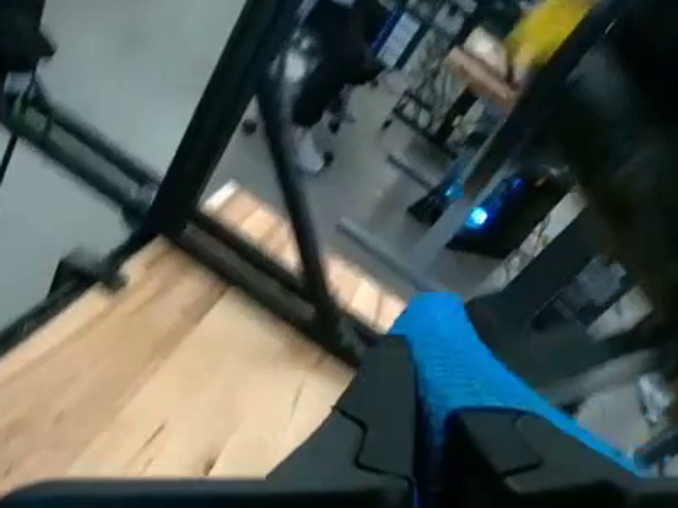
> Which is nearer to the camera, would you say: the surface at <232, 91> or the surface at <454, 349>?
the surface at <454, 349>
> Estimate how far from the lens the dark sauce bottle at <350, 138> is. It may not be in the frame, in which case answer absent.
absent
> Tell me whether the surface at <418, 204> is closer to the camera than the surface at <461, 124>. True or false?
true
